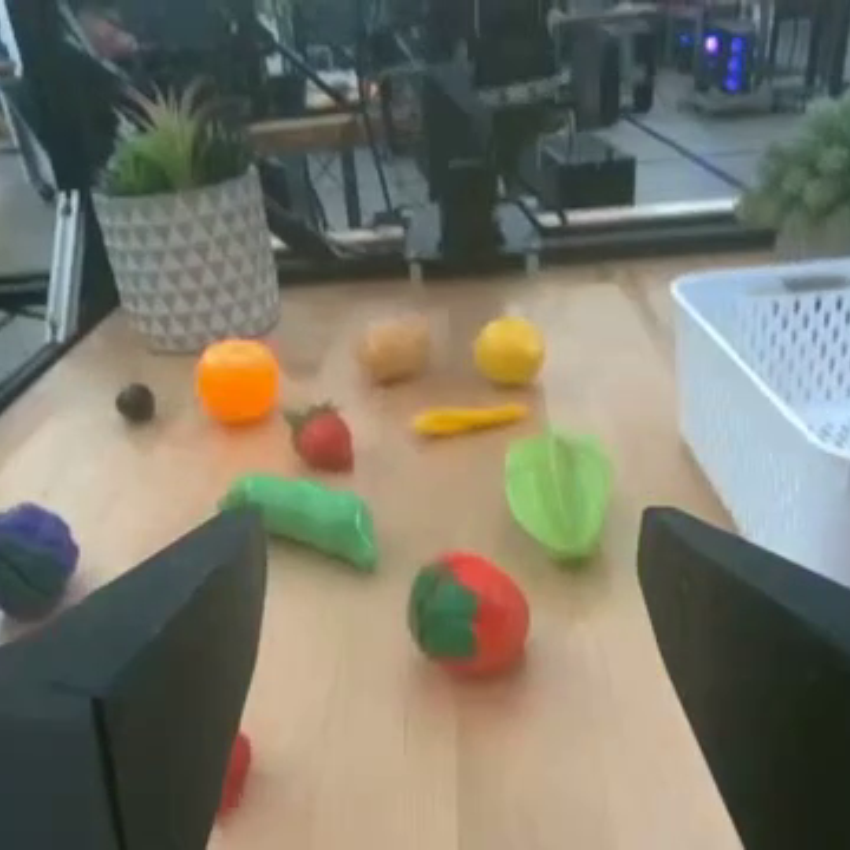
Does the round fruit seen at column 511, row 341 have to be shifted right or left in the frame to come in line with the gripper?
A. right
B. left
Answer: B
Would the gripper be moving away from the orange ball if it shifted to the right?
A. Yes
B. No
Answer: A
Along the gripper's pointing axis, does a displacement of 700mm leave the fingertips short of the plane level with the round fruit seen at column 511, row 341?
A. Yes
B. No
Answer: B
